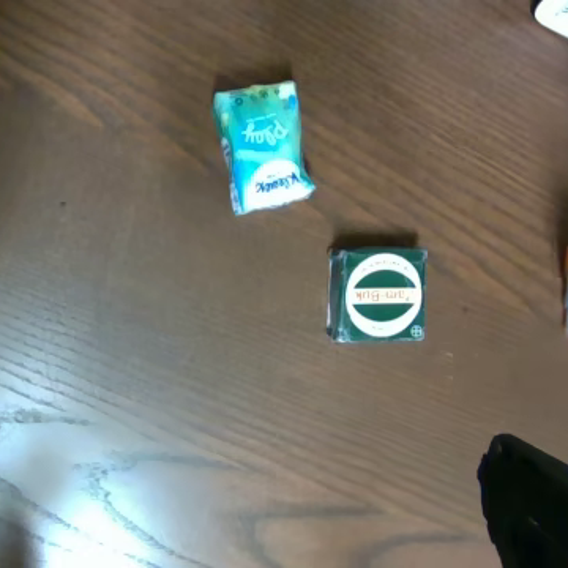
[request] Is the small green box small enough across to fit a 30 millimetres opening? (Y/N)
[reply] N
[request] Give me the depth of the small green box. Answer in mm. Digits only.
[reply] 342
